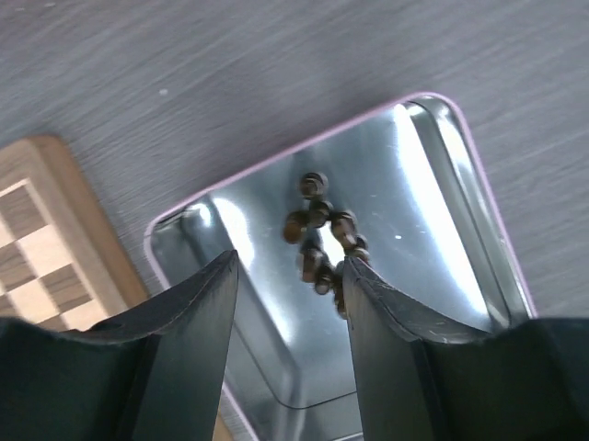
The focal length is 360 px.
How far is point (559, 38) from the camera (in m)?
0.206
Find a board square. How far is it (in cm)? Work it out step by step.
Location: (21, 215)
Edges: (8, 192), (30, 232)
Apparent span = √((30 - 8)² + (232 - 192)²) = 46 px
Actual span ≈ 3.0 cm
Distance = focal length × actual span / apparent span = 360 × 3.0 / 46 = 23.5 cm
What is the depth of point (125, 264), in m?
0.262
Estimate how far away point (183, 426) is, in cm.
8.1
